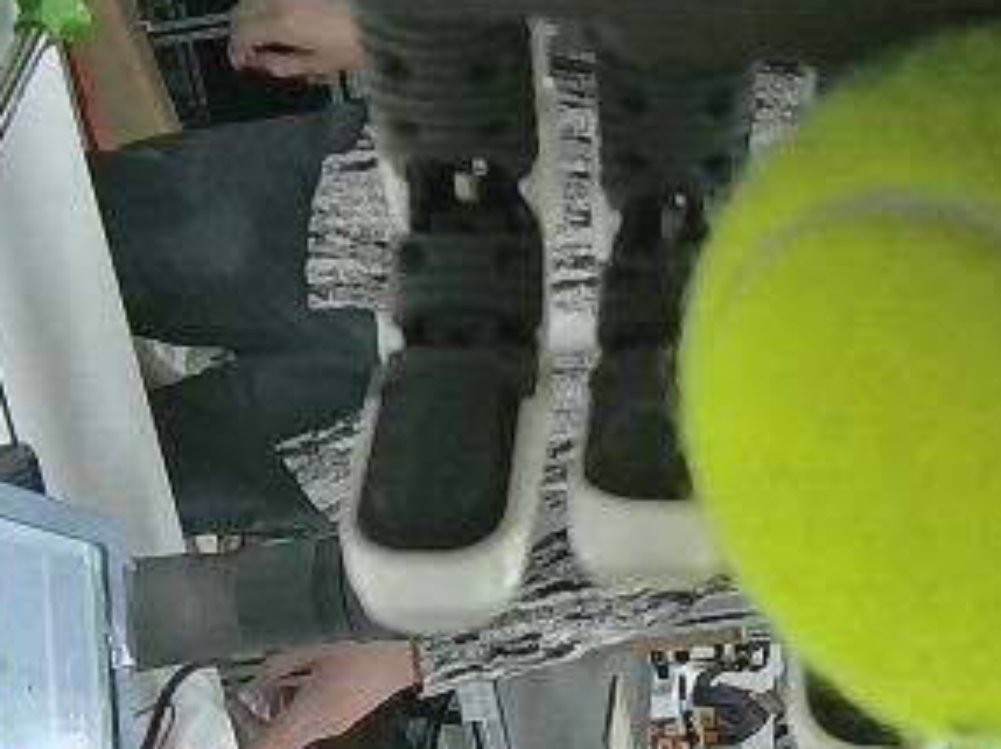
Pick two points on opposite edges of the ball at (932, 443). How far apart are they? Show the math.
Physical size ≈ 4.7 cm
Edge pixels: (890, 61), (966, 739)
Size in the image = √((966 − 890)² + (739 − 61)²) = 682 px
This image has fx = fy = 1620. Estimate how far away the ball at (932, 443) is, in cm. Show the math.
Depth = focal length × physical size / size in the image = 1620 × 4.7 / 682 = 11.2 cm
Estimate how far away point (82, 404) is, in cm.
103.6
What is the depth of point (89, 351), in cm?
105.6
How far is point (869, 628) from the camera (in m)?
0.11
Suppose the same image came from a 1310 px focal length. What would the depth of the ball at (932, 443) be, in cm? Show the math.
Depth = focal length × physical size / size in the image = 1310 × 4.7 / 682 = 9.0 cm
